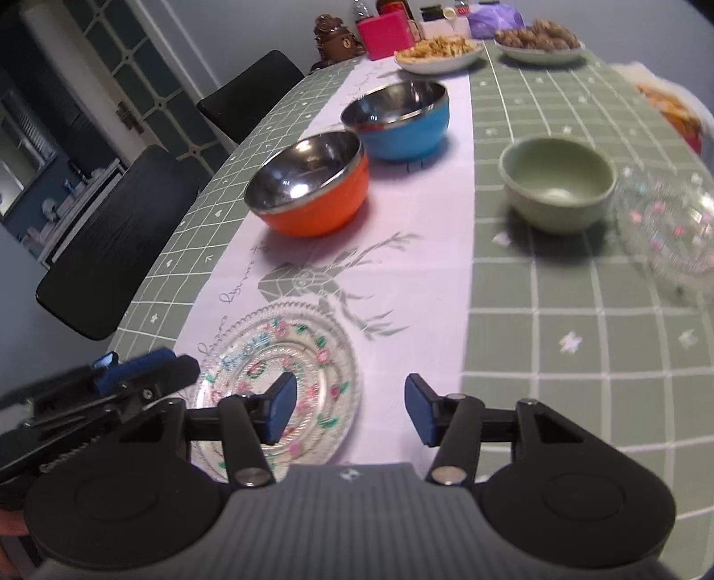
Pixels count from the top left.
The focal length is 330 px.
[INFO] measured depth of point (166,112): 138.2 centimeters
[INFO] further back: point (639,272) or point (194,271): point (194,271)
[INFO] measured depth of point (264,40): 90.5 centimeters
